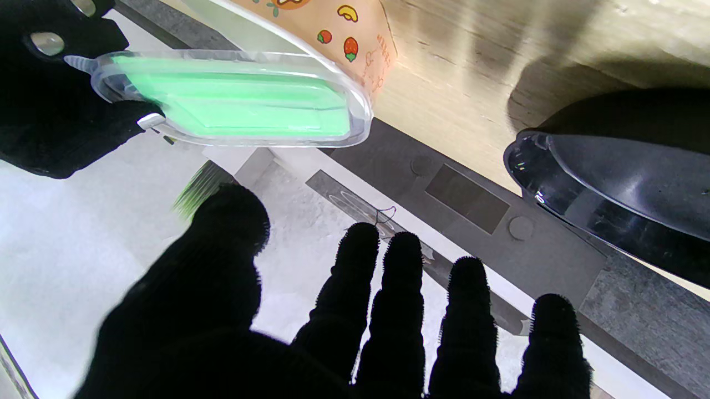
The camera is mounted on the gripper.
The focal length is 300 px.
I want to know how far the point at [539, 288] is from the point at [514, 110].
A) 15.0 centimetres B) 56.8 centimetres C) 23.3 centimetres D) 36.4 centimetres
D) 36.4 centimetres
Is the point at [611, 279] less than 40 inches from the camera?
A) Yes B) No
A) Yes
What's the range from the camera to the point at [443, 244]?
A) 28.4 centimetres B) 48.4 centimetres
B) 48.4 centimetres
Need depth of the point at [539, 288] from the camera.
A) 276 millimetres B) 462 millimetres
B) 462 millimetres
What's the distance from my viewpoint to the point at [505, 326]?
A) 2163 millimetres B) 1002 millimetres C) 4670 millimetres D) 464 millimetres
D) 464 millimetres
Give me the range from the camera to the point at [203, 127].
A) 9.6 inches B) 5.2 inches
A) 9.6 inches
